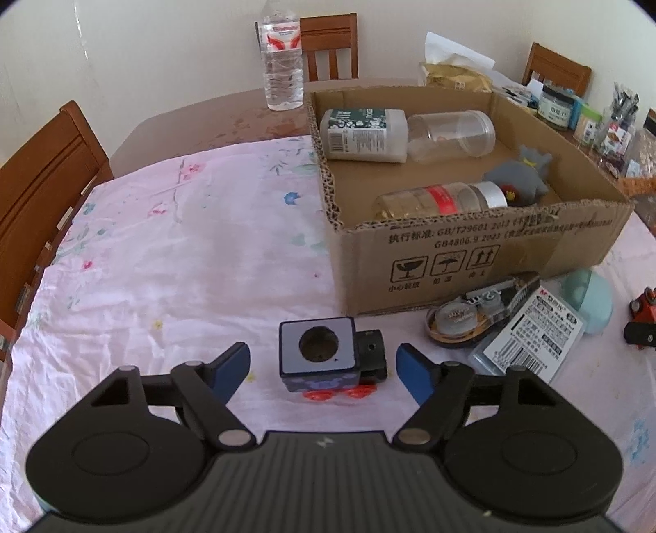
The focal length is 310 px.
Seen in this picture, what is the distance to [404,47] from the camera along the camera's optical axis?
0.984 m

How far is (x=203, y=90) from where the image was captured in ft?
3.298

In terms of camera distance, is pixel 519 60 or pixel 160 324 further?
pixel 519 60

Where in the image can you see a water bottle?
(283, 57)

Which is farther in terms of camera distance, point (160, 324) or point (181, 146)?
point (181, 146)

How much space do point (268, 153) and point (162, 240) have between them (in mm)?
160

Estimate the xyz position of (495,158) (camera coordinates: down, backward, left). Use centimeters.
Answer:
(-13.7, -29.6, -19.8)

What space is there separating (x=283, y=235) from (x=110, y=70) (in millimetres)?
1300

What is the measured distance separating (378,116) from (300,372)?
0.801 ft

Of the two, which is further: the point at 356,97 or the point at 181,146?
the point at 181,146

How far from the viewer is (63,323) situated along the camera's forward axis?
193 millimetres

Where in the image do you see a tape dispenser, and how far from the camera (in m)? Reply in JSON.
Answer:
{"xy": [471, 313], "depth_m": 0.163}

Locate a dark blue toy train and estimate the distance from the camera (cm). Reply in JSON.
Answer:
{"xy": [328, 356], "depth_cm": 13.7}

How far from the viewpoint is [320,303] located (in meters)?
0.199

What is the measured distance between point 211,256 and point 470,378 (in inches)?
8.03

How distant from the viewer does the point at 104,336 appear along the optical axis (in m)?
0.185

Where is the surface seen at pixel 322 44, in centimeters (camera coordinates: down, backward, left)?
(-87.1, -90.8, 0.6)

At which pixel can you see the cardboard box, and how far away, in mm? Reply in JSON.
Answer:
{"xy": [471, 250], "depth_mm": 154}

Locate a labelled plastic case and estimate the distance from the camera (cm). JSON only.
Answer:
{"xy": [529, 336], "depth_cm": 15.1}

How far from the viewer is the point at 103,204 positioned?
0.304 meters

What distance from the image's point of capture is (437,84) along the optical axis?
0.434m

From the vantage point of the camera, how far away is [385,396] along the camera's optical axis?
15.9 centimetres
